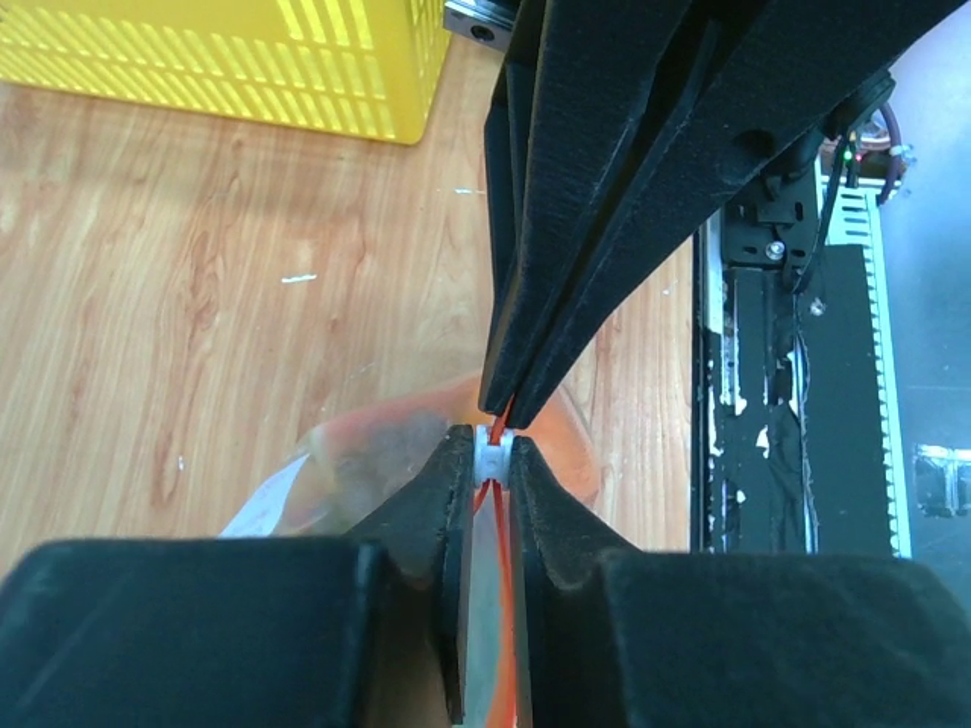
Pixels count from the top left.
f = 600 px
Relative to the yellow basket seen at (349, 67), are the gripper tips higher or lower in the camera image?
lower
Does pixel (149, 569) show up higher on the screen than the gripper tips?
no
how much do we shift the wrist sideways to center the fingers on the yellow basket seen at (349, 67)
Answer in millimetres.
99mm left
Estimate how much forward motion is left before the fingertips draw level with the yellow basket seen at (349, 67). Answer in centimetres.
around 30.6cm
